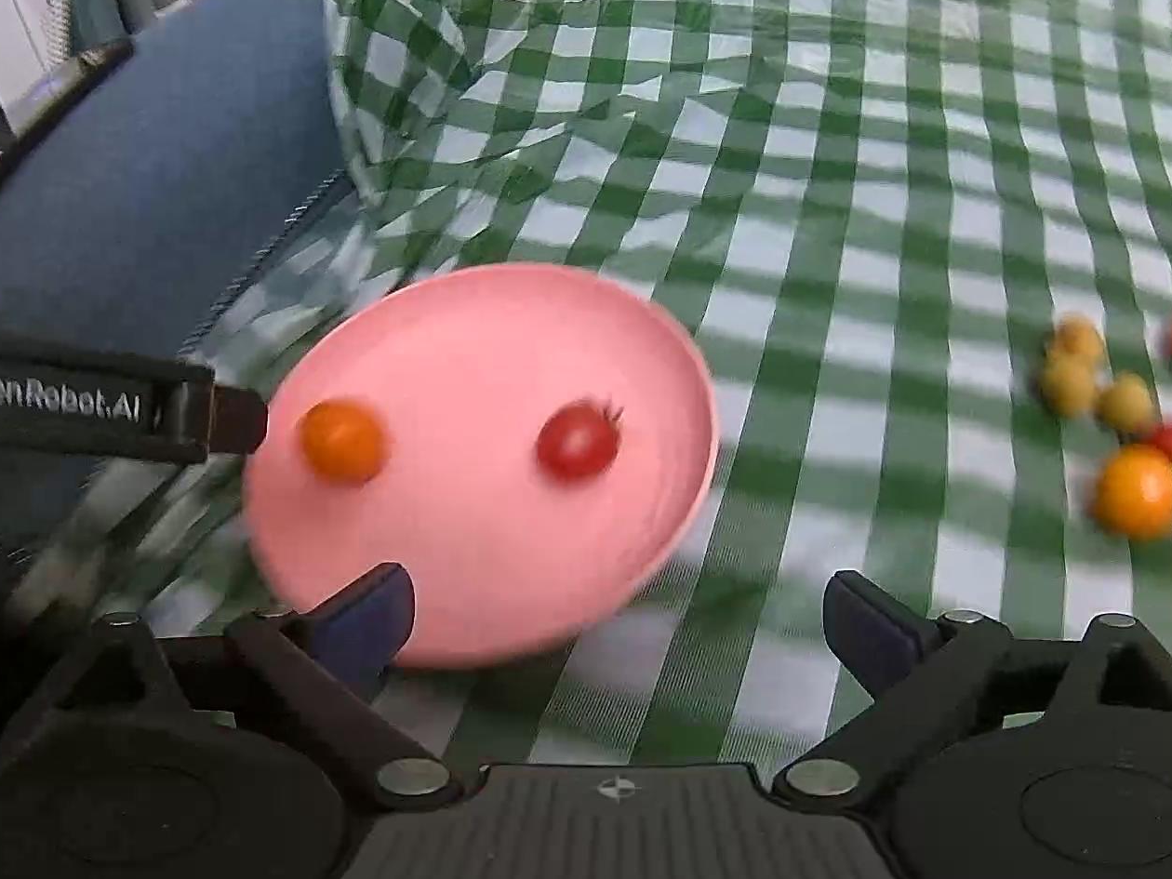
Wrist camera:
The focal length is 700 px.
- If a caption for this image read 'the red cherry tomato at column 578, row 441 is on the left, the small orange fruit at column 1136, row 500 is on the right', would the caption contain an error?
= no
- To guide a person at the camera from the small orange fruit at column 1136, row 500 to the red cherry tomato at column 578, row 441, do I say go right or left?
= left
